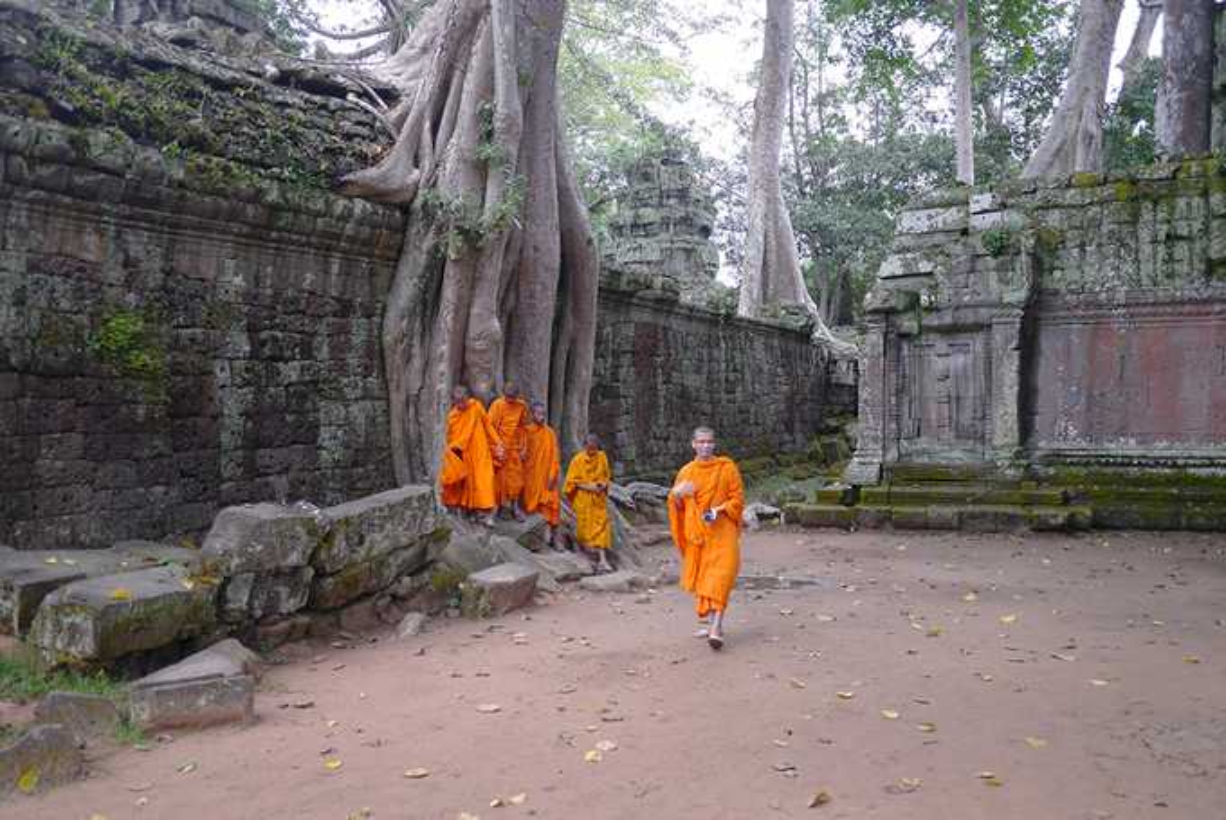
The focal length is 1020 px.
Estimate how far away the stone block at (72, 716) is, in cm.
391.8
